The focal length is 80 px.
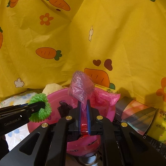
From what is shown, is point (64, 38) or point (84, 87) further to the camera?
point (64, 38)

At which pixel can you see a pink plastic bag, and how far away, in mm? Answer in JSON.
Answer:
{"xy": [81, 87], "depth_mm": 118}

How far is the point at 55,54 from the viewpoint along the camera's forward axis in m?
0.45

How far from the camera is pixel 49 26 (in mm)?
347

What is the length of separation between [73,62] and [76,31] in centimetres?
19.8

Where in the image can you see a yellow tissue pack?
(165, 125)

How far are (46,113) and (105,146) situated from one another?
0.11 m

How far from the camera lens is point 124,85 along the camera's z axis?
0.921 feet

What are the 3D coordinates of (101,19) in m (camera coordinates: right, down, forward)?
(0.069, -0.238, 0.216)

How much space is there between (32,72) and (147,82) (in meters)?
0.56

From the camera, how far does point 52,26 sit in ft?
1.15

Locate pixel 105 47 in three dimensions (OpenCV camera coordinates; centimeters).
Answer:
(8.4, -13.4, 26.6)

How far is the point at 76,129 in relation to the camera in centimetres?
6.6

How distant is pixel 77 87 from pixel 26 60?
1.473ft

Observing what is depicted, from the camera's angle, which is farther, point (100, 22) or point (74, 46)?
point (74, 46)

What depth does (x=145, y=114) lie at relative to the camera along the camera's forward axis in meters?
0.17

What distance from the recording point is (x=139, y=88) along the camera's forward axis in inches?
8.86

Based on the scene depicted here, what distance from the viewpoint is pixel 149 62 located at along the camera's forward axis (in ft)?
0.53

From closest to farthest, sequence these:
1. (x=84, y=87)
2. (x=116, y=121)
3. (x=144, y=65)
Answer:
(x=84, y=87)
(x=144, y=65)
(x=116, y=121)
